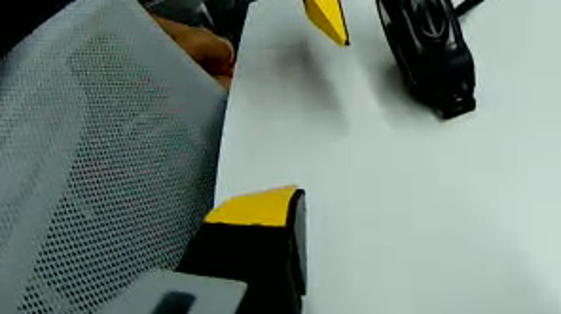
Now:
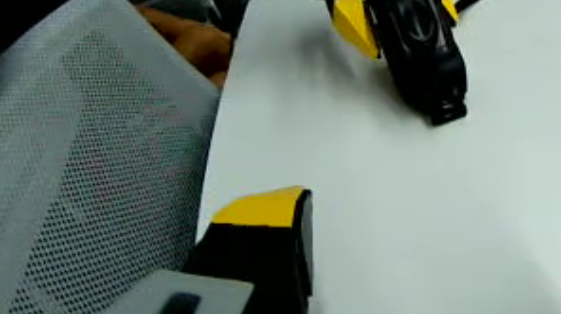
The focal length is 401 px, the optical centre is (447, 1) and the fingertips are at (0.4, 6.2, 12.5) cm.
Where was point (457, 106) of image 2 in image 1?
[467, 100]
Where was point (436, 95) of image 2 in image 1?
[448, 89]
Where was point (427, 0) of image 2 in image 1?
[438, 0]
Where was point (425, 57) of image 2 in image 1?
[436, 53]
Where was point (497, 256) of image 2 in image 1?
[494, 259]
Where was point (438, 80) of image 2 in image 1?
[449, 75]
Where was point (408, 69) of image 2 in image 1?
[419, 65]
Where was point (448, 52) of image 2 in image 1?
[456, 48]
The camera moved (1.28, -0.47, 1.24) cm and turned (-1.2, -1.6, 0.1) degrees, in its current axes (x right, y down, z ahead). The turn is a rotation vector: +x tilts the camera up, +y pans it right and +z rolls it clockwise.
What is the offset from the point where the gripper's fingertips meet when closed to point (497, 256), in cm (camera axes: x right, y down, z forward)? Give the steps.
In image 1: (494, 259)
Lens distortion: too large to triangulate
Depth ≈ 15.2 cm
Right of the camera ≈ 2.2 cm
Down from the camera ≈ 11.4 cm
Offset = (right, down, depth) − fingertips = (2.2, 11.4, 15.2) − (0.4, 6.2, 12.5) = (1.8, 5.2, 2.7) cm
Is that point where the fingertips would close? no
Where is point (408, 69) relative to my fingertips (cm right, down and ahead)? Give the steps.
In image 1: (419, 65)
Lens distortion: small
Without the rotation = (419, 65) rotated by (1.2, 1.6, -0.1) degrees = (430, 56)
Shift in x = 430 − 408 = 22 px
Pixels from centre = 430 − 447 = -17 px
Depth = (focal length × move right − pixels from centre × move ahead) ÷ shift = (401 × 1.28 − (-17) × 1.24) ÷ 22 = (513.28 − (-21.08)) ÷ 22 = 534.36 ÷ 22 = 24.3 cm
Right of the camera = (x − centre x) × depth ÷ focal length = (408 − 447) × 24.3 ÷ 401 = -2.4 cm
Down from the camera = (y − centre y) × depth ÷ focal length = (69 − 1) × 24.3 ÷ 401 = 4.1 cm
Offset = (right, down, depth) − fingertips = (-2.4, 4.1, 24.3) − (0.4, 6.2, 12.5) = (-2.8, -2.1, 11.8) cm
Is that point where the fingertips would close? no
